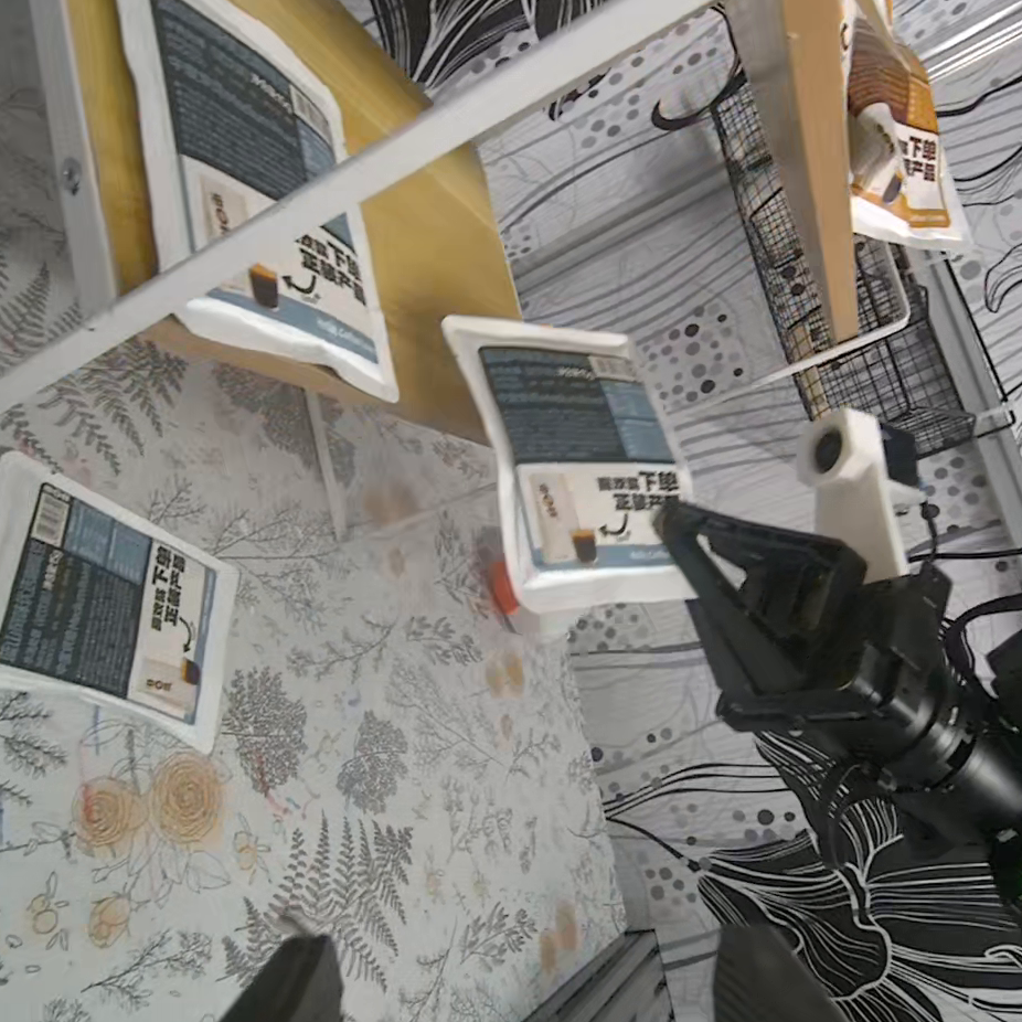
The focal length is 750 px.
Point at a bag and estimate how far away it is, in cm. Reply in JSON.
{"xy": [588, 468], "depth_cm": 30.1}
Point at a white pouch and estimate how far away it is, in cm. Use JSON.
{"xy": [96, 610], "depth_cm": 32.4}
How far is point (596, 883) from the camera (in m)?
0.712
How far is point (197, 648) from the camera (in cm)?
36.9
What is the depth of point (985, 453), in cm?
70.7
